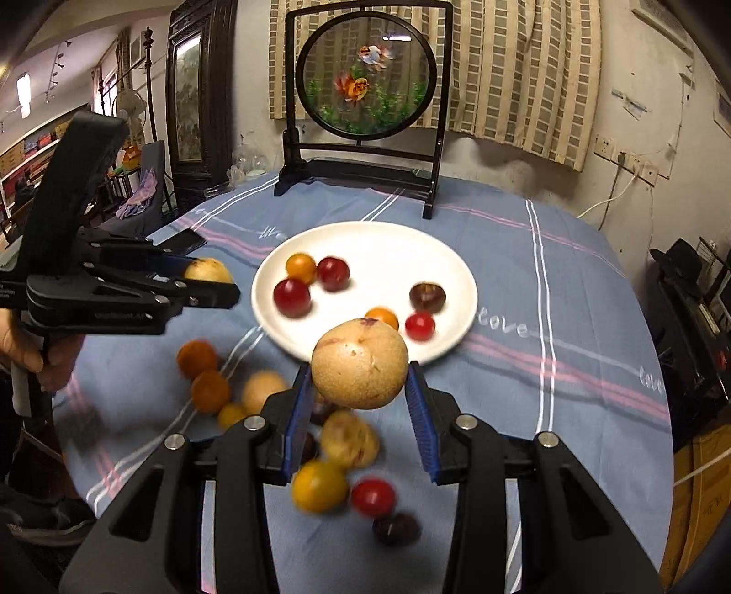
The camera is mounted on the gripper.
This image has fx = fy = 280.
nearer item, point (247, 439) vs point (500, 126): Point (247, 439)
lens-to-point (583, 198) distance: 833 millimetres
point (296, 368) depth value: 259 millimetres
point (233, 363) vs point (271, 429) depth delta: 188 millimetres
